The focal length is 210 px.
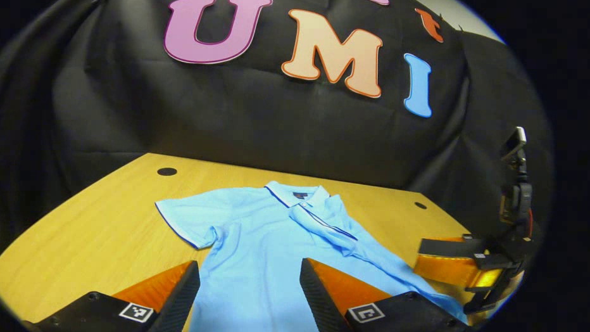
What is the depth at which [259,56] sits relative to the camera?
0.483 meters

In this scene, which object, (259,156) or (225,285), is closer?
(225,285)

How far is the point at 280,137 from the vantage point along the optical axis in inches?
22.79

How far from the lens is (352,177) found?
26.36 inches

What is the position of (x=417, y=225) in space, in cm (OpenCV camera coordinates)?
(32.6, 16.1, 43.3)

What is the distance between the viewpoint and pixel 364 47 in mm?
515

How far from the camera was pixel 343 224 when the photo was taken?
1.250ft

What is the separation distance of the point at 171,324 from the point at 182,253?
18.1 centimetres

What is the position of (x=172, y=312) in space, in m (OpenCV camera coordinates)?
(-0.056, 0.083, 0.061)

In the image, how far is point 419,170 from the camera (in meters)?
0.709

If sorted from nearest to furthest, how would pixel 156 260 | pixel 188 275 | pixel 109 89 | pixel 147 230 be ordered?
pixel 188 275 → pixel 156 260 → pixel 147 230 → pixel 109 89

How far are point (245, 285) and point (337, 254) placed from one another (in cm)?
15.1

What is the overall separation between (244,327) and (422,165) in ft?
2.700

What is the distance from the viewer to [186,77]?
46.7 cm

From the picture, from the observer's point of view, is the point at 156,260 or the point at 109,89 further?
the point at 109,89

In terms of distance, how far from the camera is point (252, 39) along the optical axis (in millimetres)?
459

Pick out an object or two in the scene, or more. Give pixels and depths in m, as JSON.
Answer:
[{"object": "desk", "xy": [102, 233], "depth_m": 0.171}, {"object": "shirt", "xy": [253, 264], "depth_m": 0.230}]

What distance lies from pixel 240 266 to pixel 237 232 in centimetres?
7.7
